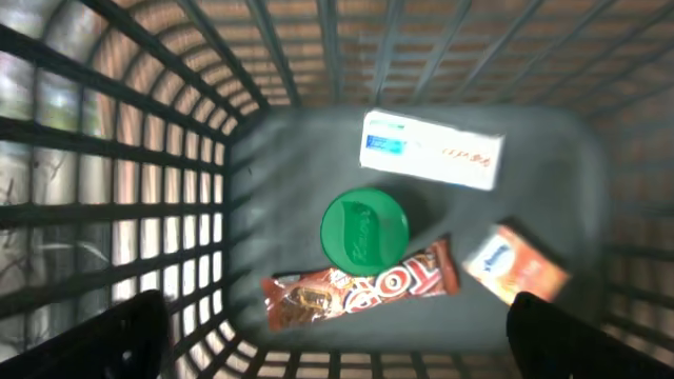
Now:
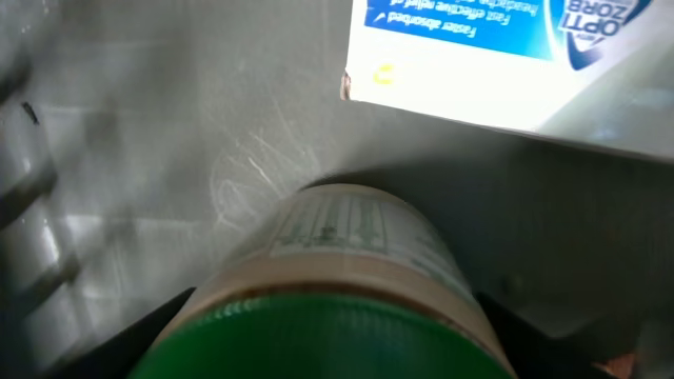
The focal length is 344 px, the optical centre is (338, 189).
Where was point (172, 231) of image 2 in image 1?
[295, 212]
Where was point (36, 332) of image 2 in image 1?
[229, 259]
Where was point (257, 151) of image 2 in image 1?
[329, 183]
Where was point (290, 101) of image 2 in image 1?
[341, 167]
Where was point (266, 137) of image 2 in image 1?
[333, 178]
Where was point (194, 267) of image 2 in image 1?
[302, 227]
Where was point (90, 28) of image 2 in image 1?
[277, 145]
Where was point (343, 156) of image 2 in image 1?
[357, 184]
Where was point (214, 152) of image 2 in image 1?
[314, 183]
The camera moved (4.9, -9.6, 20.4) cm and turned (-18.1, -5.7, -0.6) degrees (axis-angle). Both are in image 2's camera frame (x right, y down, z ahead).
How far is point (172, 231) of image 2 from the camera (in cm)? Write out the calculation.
In image 1: (295, 212)
Lens distortion: small
Corrected for the turn = (295, 212) rotated by (18.1, 5.7, 0.6) degrees = (329, 101)
Parallax in x = 329 - 172 = 157 px
Pixels from centre = 329 - 338 = -9 px
Depth = (focal length * move right - pixels from centre * move ahead) / parallax = (344 * 4.9 - (-9) * 20.4) / 157 = (1685.6 - (-183.6)) / 157 = 1869.2 / 157 = 11.9 cm
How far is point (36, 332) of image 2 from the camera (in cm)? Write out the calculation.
In image 1: (229, 259)
Lens distortion: small
Corrected for the turn = (229, 259) rotated by (18.1, 5.7, 0.6) degrees = (267, 148)
Parallax in x = 267 - 36 = 231 px
Pixels from centre = 267 - 338 = -71 px
Depth = (focal length * move right - pixels from centre * move ahead) / parallax = (344 * 4.9 - (-71) * 20.4) / 231 = (1685.6 - (-1448.4)) / 231 = 3134 / 231 = 13.6 cm
